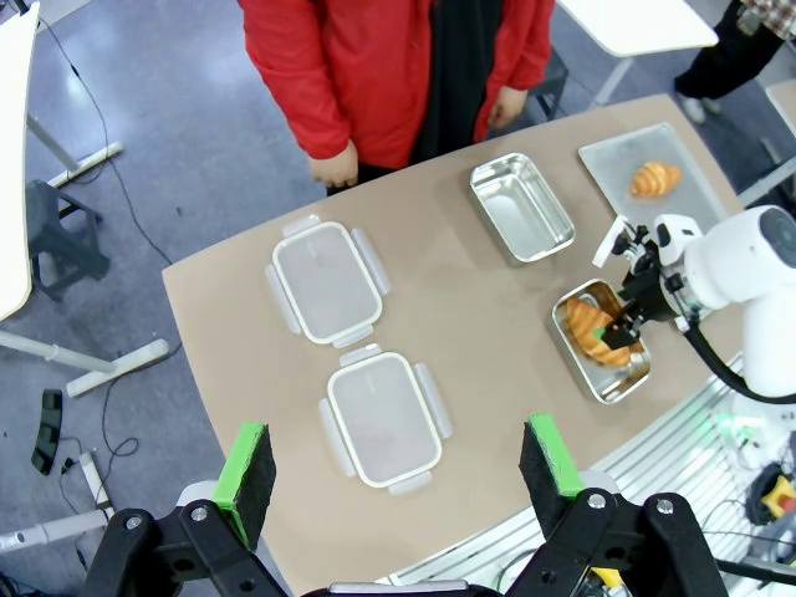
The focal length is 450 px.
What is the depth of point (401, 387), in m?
0.68
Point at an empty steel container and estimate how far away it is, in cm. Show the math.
Position in the image: (524, 205)
Edge pixels: (491, 160), (550, 254)
Span in the image = √((550 - 491)² + (254 - 160)²) = 111 px
Actual span ≈ 19.1 cm
Distance = focal length × actual span / span in the image = 450 × 19.1 / 111 = 77.4 cm
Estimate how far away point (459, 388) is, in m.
0.68
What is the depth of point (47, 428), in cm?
139.6
